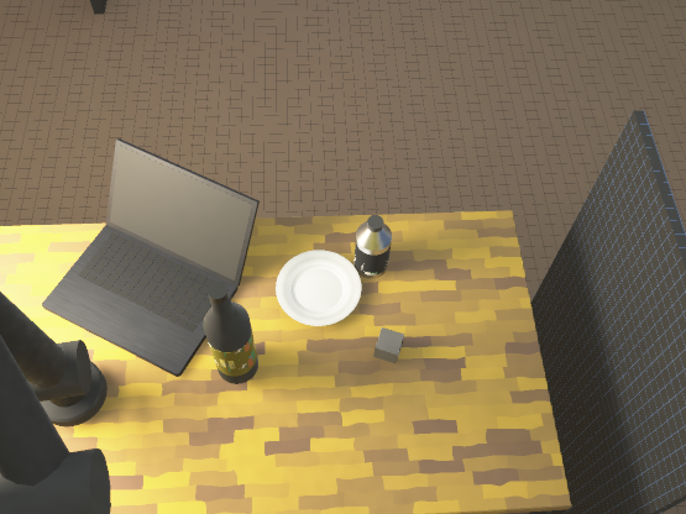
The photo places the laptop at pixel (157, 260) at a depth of 4.8 feet.
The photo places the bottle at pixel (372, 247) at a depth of 4.5 feet.
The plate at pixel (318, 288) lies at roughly 4.8 feet from the camera.
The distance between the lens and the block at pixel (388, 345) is 4.5 feet.
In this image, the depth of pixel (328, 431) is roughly 4.3 feet.
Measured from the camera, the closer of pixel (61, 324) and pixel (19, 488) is pixel (19, 488).
